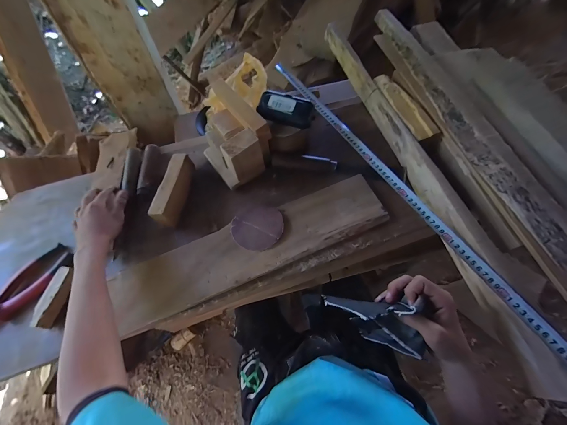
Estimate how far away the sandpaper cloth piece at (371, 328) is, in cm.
29.7
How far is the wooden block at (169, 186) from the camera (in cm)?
45.8
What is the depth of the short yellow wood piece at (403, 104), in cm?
52.6
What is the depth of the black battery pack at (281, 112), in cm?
45.7
